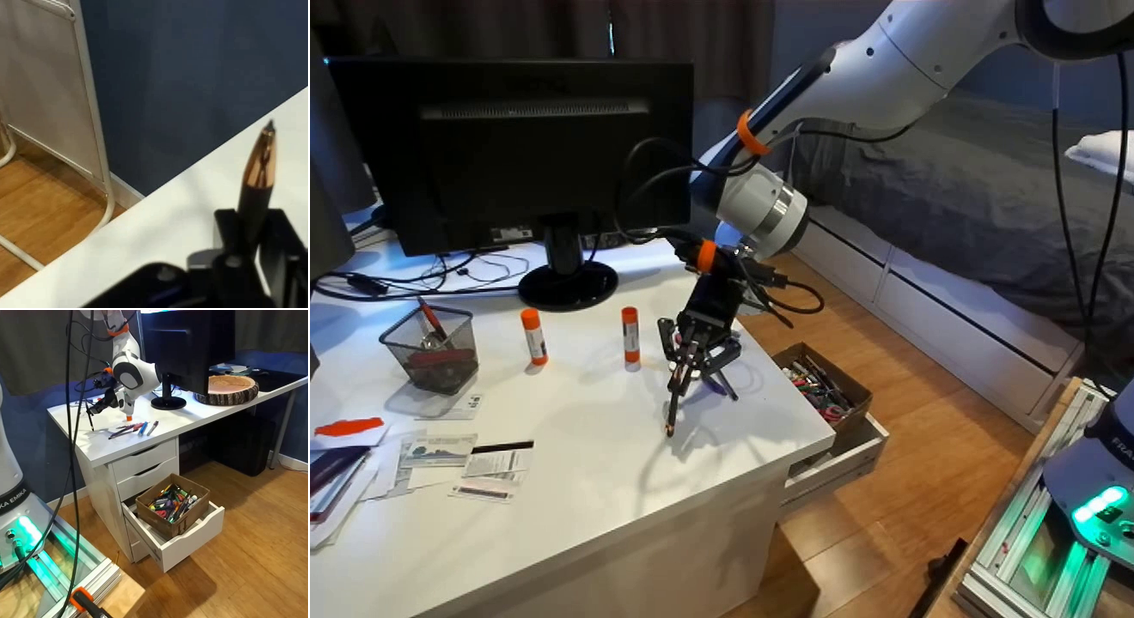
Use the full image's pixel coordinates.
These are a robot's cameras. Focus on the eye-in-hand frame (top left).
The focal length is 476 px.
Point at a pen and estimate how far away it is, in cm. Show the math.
Position in the image: (259, 167)
Edge pixels: (242, 177), (274, 185)
Span in the image = sqrt((274 - 242)^2 + (185 - 177)^2) = 33 px
Real span: about 1.0 cm
Distance from the camera = focal length * real span / span in the image = 476 * 1.0 / 33 = 14.4 cm
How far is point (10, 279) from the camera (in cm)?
113.3
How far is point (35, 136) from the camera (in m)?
1.270
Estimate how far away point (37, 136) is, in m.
1.252
